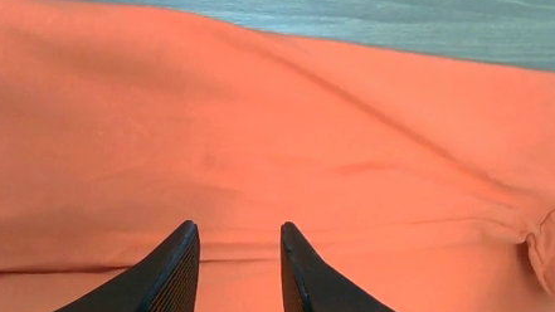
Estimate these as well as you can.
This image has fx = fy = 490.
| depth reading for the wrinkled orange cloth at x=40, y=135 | 0.189 m |
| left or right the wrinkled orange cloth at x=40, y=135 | Left |
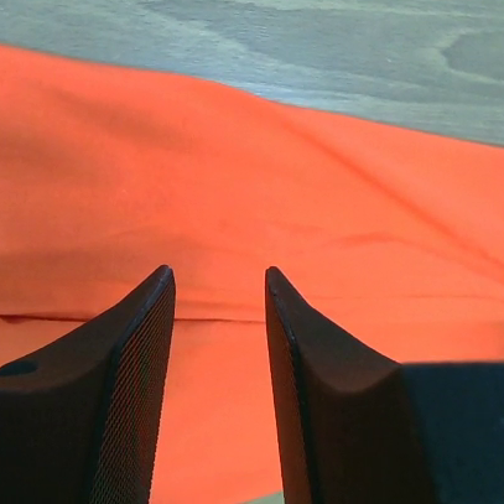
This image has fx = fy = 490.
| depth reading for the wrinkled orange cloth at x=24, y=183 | 0.188 m |
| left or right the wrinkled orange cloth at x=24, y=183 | Left |
